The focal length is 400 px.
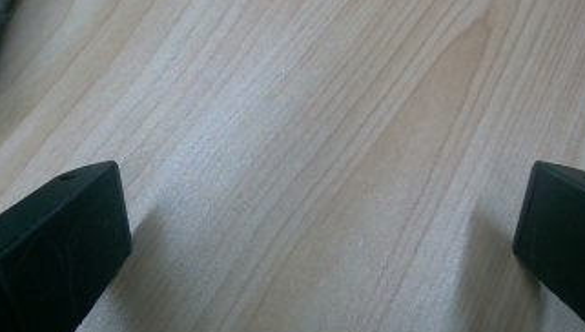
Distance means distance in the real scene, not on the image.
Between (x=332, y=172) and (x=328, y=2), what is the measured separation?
2.41 inches

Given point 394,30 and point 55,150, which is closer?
point 55,150

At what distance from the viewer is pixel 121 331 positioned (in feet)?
0.28

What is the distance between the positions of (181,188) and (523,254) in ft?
0.28

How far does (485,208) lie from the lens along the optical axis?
100mm

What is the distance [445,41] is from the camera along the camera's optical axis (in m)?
0.12

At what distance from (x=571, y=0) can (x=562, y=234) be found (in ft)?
0.33

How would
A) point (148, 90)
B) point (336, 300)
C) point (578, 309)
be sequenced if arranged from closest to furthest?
point (578, 309) < point (336, 300) < point (148, 90)

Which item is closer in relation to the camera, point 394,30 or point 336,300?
point 336,300

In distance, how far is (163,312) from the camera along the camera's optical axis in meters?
0.09

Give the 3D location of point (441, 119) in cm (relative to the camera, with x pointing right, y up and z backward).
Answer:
(4.2, 1.3, -11.1)

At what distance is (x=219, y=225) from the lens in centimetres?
9.7

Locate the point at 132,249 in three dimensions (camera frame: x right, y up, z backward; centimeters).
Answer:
(-3.8, -2.0, -9.3)

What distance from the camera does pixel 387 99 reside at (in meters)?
0.11

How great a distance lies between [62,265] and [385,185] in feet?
0.24

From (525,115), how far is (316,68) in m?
0.06

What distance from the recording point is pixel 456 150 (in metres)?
0.11

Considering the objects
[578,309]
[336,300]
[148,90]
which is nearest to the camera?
[578,309]

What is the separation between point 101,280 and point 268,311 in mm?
36

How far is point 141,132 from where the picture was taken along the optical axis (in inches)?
4.23

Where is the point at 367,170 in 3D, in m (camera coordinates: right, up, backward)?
(0.020, -0.001, -0.104)

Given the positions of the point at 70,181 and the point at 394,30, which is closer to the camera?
the point at 70,181

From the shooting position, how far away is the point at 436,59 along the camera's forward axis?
0.12 meters
